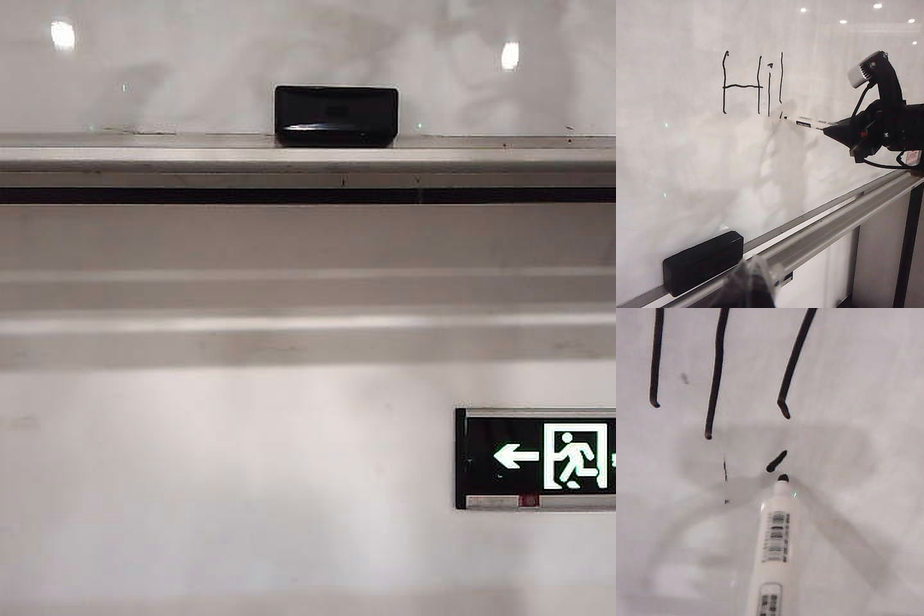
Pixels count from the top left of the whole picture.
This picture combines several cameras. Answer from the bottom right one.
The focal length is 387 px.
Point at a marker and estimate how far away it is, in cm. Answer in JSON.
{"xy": [770, 581], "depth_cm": 10.7}
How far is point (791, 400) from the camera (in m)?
0.148
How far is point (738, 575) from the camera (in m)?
0.205
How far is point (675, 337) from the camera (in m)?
0.140
